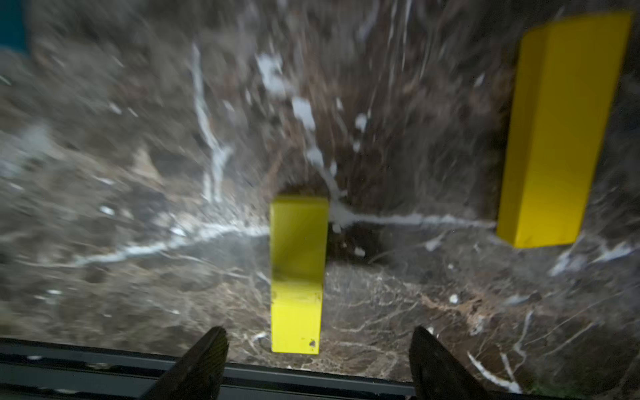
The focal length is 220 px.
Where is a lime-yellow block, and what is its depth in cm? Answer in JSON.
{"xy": [298, 273], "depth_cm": 11.9}
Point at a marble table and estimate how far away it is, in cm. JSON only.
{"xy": [103, 173], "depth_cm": 11.9}
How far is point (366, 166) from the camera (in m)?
0.12
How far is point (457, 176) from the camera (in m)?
0.12
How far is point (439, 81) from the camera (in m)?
0.10
